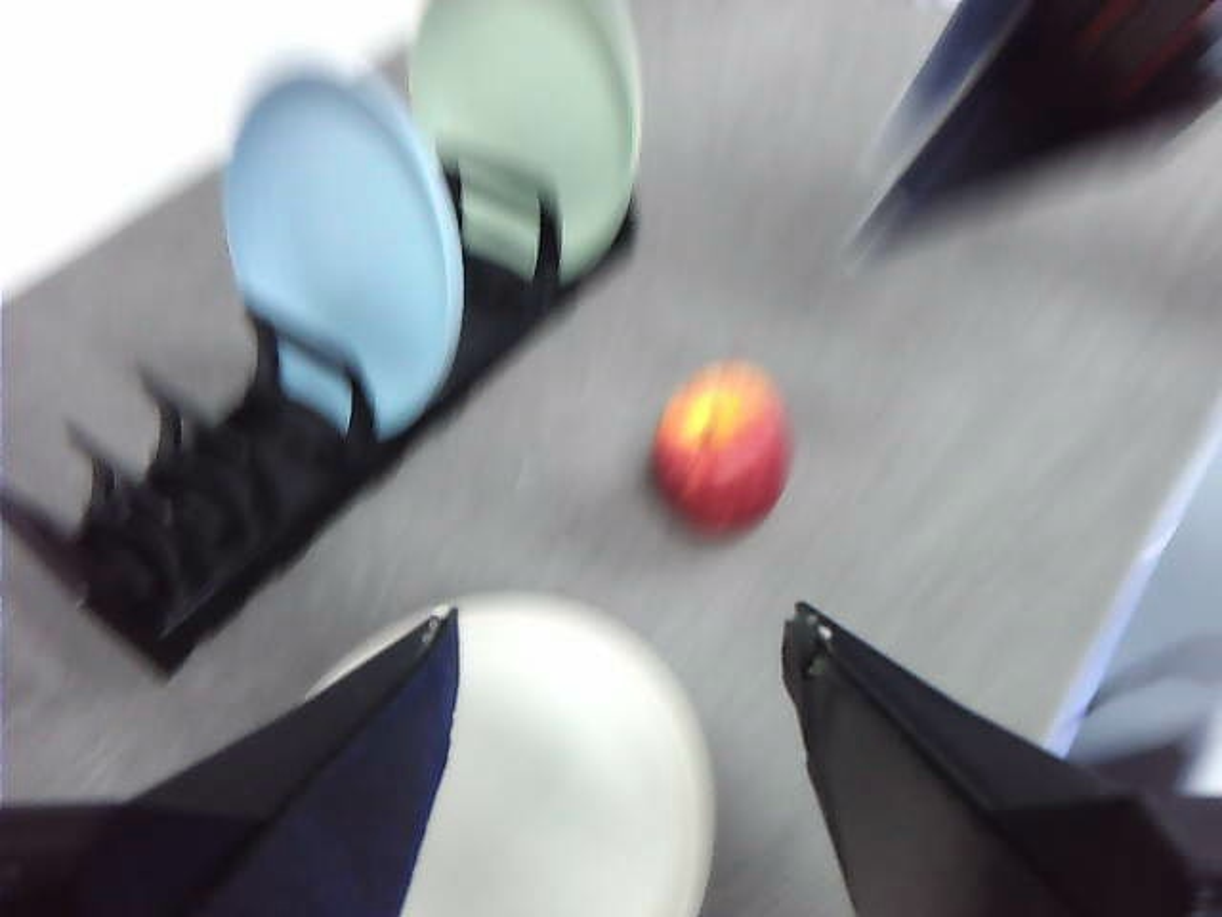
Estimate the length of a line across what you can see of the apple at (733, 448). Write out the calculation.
Actual size ≈ 7.0 cm
Endpoints: (652, 448), (789, 448)
Size in pixels = 789 − 652 = 137 px
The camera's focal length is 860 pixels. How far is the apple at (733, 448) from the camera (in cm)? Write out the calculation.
Depth = focal length × actual size / size in pixels = 860 × 7.0 / 137 = 43.9 cm
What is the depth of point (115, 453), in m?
0.571
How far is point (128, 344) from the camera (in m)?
0.641
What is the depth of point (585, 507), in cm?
49.2
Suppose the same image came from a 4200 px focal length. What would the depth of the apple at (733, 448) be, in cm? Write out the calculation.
Depth = focal length × actual size / size in pixels = 4200 × 7.0 / 137 = 214.6 cm
